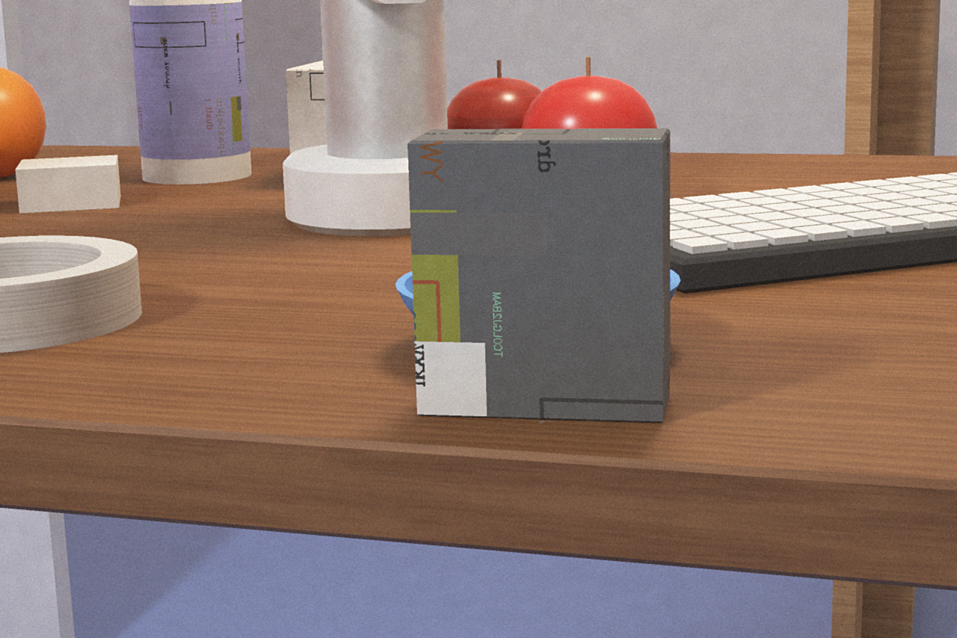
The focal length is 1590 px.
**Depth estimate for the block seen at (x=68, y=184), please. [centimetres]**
~87.2 centimetres

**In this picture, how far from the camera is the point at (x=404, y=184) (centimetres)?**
~76.4 centimetres

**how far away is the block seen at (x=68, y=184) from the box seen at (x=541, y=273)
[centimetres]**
~48.5 centimetres

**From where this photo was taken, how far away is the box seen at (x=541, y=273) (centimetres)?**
~45.7 centimetres

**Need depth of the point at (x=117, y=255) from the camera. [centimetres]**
~61.1 centimetres

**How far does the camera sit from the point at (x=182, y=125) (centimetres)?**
~95.4 centimetres

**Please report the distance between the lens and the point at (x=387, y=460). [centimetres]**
~45.0 centimetres

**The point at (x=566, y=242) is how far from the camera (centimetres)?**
~45.3 centimetres

